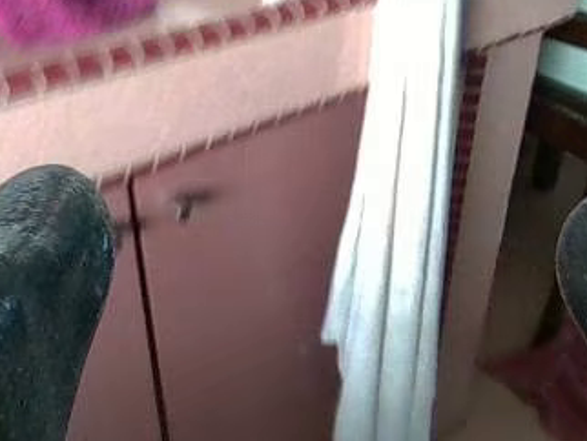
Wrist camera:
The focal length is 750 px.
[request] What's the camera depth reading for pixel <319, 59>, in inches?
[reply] Along the camera's viewing axis, pixel <319, 59> is 20.2 inches out.
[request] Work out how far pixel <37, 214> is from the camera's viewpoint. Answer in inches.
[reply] Relative to the camera, pixel <37, 214> sits at a depth of 3.4 inches.
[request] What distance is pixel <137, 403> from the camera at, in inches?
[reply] Measured from the camera, pixel <137, 403> is 25.9 inches away.
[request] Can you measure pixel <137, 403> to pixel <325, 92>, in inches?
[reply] The distance separating pixel <137, 403> and pixel <325, 92> is roughly 12.8 inches.
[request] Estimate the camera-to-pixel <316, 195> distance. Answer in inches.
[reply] The distance between the lens and pixel <316, 195> is 26.1 inches.
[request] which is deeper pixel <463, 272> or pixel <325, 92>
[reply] Of the two, pixel <463, 272> and pixel <325, 92>, the farther is pixel <463, 272>.
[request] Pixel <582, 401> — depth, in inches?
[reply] The distance from the camera to pixel <582, 401> is 43.3 inches.
